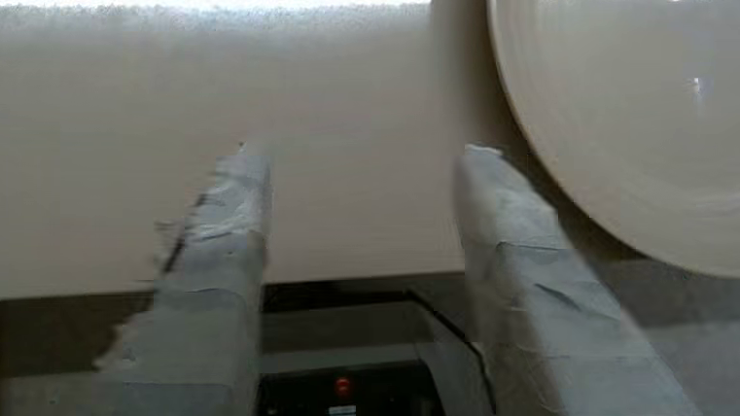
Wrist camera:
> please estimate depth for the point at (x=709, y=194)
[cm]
The point at (x=709, y=194) sits about 26.8 centimeters away.
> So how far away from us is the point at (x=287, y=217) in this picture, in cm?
The point at (x=287, y=217) sits about 22.8 centimeters away.
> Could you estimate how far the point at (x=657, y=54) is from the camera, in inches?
Around 10.4 inches.
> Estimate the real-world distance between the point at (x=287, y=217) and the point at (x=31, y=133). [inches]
I'd say 3.7 inches.
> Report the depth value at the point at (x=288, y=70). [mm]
226 millimeters.
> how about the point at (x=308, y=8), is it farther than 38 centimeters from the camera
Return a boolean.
false
